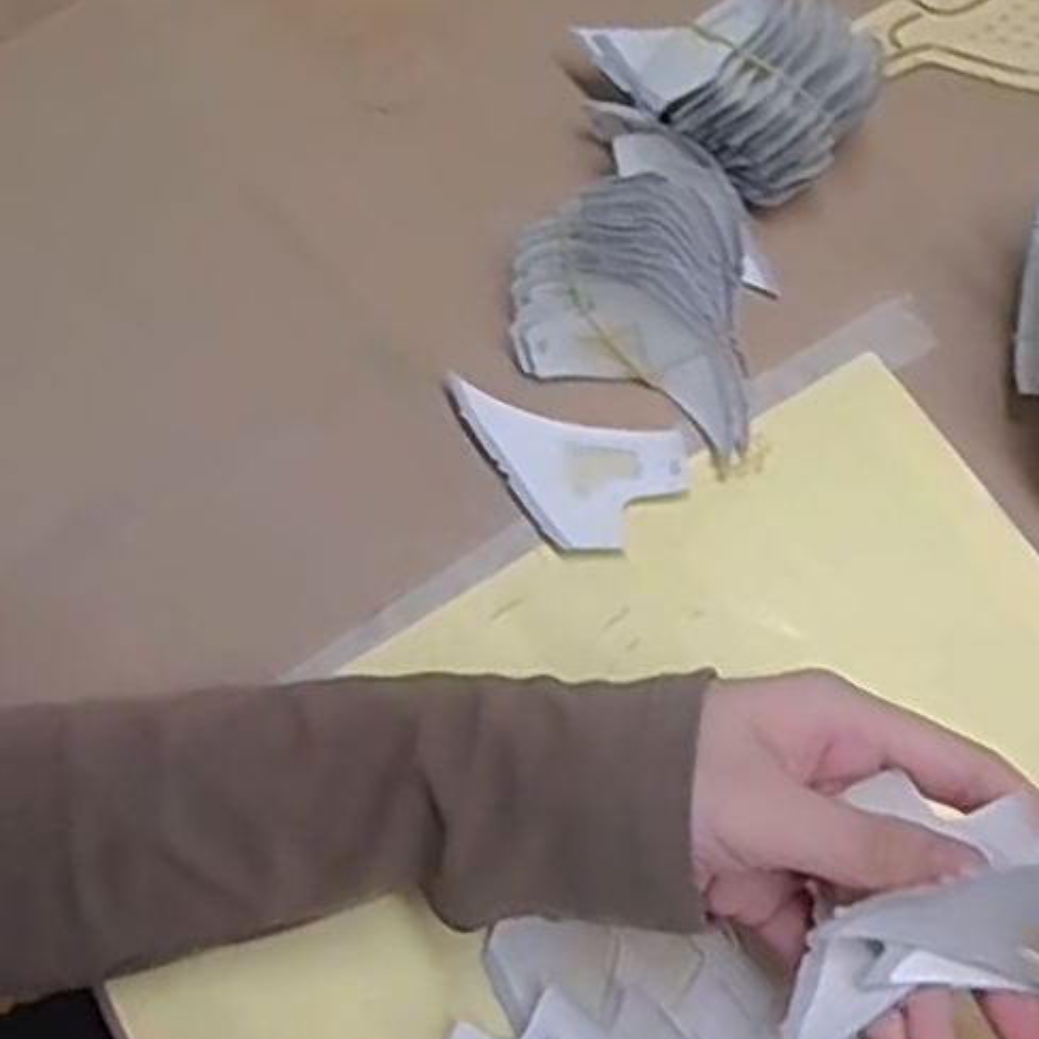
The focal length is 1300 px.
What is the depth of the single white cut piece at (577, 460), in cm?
42.9
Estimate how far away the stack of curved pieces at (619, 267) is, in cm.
43.8
